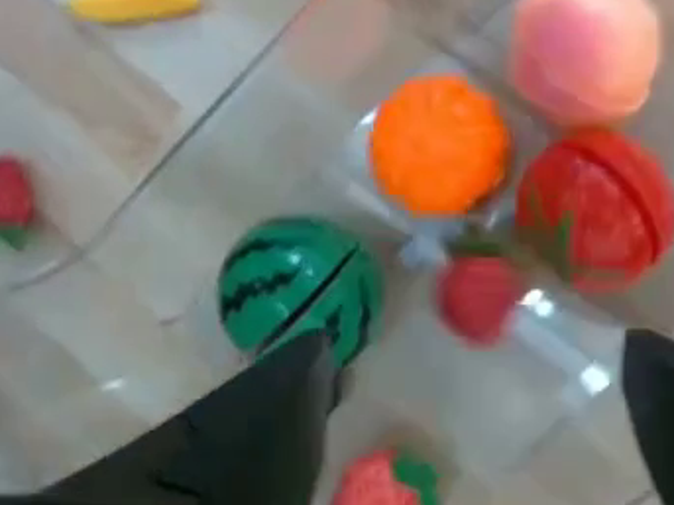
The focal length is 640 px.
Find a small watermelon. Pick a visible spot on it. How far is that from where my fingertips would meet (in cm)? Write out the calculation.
Where the fingertips would meet: pixel (494, 356), depth ≈ 10.9 cm
Small watermelon: pixel (295, 289), depth ≈ 21.9 cm
Ahead = object depth - fingertip depth = 21.9 - 10.9 = 11.0 cm
Right of the fingertips ≈ -5.7 cm
Down from the fingertips ≈ -0.4 cm
Total distance = √(ahead² + right² + down²) = √(11.0² + (-5.7)² + (-0.4)²) = 12.4 cm
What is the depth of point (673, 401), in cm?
9.0
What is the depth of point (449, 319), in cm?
23.7
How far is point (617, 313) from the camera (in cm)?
25.3
